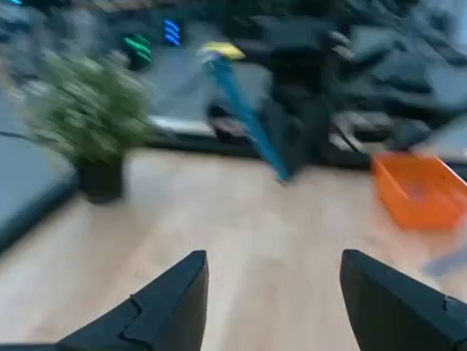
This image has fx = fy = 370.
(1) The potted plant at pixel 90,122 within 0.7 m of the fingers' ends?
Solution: yes
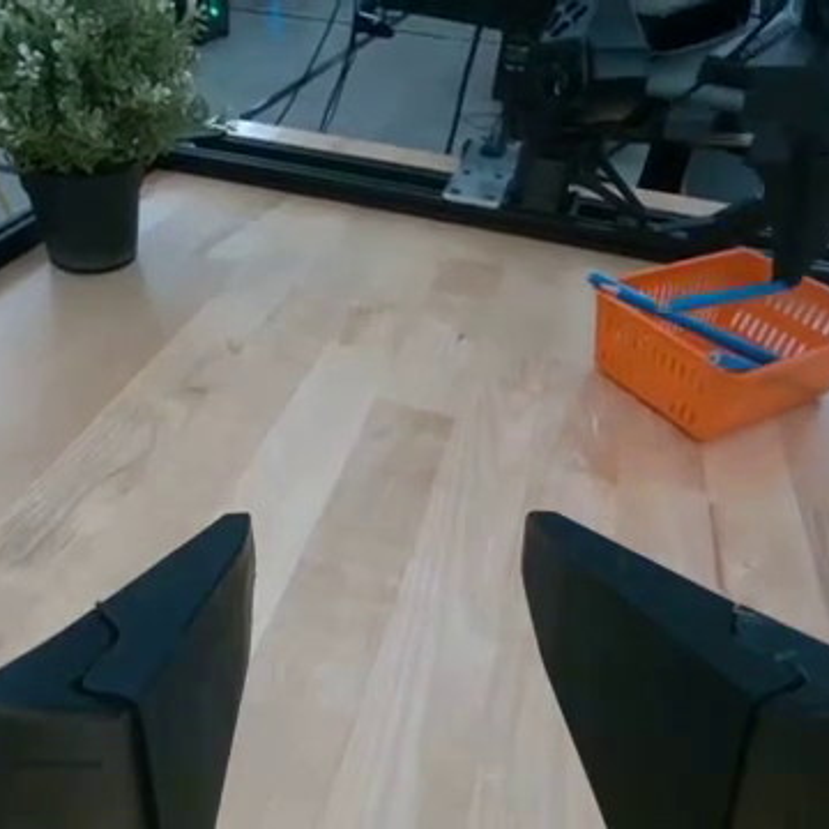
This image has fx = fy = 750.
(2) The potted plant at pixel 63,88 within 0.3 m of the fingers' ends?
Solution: no
